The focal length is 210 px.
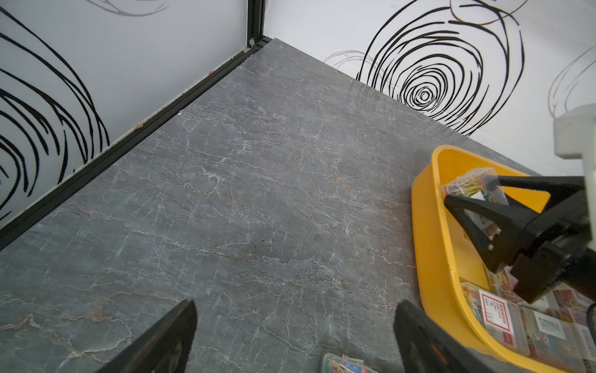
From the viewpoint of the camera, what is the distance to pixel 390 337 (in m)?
0.227

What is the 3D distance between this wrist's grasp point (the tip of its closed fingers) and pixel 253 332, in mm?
139

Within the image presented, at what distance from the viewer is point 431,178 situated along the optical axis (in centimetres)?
27.5

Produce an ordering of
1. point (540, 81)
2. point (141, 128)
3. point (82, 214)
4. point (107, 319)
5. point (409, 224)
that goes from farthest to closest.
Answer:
1. point (540, 81)
2. point (141, 128)
3. point (409, 224)
4. point (82, 214)
5. point (107, 319)

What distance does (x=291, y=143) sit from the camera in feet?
1.109

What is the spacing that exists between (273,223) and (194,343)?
13.2cm

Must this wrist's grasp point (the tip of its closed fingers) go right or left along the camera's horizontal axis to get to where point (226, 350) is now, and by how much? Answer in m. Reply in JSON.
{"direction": "left", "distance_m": 0.063}

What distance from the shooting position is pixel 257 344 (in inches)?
7.76

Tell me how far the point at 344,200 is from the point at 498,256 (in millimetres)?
167

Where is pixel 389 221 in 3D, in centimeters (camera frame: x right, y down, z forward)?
(13.6, 4.4, 30.5)

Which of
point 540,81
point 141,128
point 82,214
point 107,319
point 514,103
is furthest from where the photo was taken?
point 514,103

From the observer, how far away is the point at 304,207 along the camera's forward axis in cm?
28.4

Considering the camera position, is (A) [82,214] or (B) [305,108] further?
(B) [305,108]

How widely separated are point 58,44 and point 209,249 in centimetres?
26.0

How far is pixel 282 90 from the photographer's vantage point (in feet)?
1.321

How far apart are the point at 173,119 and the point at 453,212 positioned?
388mm

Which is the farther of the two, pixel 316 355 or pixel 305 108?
pixel 305 108

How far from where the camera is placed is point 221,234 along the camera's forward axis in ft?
0.789

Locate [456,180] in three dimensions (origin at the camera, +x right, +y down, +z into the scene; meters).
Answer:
(0.186, -0.009, 0.242)

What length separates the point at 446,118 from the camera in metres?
0.506

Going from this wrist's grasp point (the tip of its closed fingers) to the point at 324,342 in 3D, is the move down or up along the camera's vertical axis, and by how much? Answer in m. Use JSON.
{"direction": "down", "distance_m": 0.095}

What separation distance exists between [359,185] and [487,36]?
379 millimetres

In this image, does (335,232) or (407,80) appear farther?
(407,80)

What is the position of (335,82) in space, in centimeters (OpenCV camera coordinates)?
(8.7, -22.1, 46.3)

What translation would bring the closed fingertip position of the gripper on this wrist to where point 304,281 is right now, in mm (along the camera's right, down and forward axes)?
(9, 47, 140)

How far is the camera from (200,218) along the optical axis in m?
0.244

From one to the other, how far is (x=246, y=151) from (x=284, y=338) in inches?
8.88
